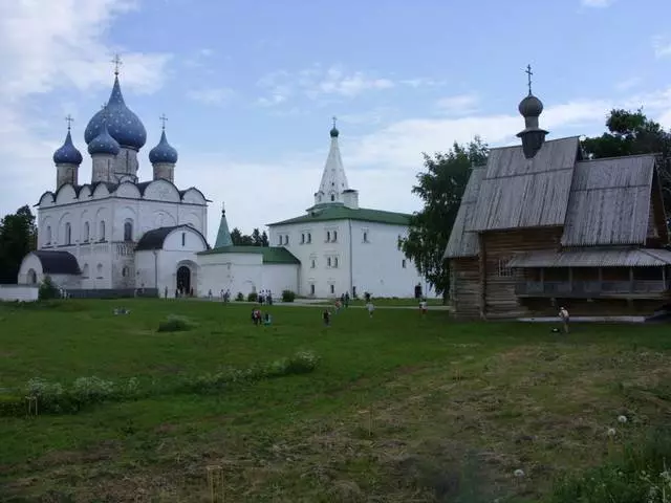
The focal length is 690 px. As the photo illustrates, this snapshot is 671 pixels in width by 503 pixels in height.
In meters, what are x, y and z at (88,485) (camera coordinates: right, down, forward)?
(-3.21, 3.05, 9.03)

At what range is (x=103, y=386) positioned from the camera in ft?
45.4

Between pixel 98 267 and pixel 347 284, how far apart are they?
22.1 metres

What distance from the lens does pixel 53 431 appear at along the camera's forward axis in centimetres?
1164

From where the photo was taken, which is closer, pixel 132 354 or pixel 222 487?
pixel 222 487

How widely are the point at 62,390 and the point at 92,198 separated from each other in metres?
51.8

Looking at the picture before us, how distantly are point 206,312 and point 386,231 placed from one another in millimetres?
27461

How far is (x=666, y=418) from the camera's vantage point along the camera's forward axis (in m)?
11.9

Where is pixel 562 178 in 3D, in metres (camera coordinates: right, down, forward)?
(9.00, -2.89, 27.53)

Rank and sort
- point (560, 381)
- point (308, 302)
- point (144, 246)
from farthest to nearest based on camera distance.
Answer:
point (144, 246) → point (308, 302) → point (560, 381)

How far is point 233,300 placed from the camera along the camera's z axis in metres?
51.2

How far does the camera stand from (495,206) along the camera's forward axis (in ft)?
92.6

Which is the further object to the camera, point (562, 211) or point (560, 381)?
point (562, 211)

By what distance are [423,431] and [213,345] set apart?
444 inches

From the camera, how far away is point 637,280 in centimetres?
2462

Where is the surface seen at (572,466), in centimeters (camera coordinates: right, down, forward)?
(325, 295, 952)

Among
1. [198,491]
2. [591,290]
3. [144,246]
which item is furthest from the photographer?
[144,246]

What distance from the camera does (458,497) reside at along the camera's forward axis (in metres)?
7.55

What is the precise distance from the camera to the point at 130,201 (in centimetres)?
6097

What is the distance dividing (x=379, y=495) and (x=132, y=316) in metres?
24.7

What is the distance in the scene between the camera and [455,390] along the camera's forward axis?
1445 centimetres

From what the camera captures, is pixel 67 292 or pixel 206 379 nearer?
pixel 206 379

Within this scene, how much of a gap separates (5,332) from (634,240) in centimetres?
2216
